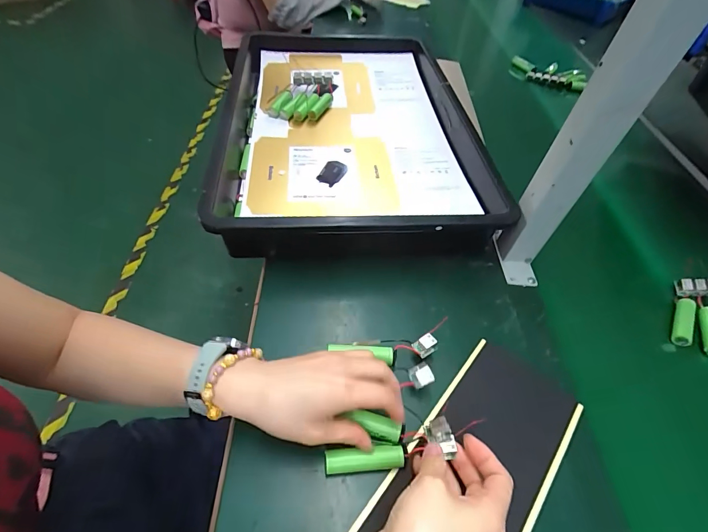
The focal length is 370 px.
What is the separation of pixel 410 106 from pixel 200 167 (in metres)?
1.448

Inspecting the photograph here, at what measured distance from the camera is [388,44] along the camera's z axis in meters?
0.745

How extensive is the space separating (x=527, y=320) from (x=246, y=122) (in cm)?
53.5

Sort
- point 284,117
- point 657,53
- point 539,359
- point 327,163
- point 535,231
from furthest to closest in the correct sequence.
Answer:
point 284,117 > point 327,163 > point 535,231 > point 539,359 > point 657,53

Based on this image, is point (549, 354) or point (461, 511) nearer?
point (461, 511)

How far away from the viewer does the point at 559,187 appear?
1.212 ft

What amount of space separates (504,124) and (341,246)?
0.712 m

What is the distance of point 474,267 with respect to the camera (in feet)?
1.551

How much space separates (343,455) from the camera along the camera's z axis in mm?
304

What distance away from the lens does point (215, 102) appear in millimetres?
2130

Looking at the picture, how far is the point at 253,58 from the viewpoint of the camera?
79.2 centimetres

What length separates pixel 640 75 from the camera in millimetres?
282

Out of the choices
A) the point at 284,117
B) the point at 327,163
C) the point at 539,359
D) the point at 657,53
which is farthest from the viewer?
the point at 284,117

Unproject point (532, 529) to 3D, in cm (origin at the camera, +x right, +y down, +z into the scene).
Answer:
(14.4, 21.2, 29.4)

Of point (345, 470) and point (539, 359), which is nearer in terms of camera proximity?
point (345, 470)

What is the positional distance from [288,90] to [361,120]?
0.136m

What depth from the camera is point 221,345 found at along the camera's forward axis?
299 mm

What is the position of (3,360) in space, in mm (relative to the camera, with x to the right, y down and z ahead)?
(-275, 74, 286)

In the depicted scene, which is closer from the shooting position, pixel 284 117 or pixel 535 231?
pixel 535 231

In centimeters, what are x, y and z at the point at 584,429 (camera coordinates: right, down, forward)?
(21.6, 15.2, 34.2)

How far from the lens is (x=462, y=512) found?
0.232 metres

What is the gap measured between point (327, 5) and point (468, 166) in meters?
0.685

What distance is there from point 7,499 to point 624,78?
19.62 inches
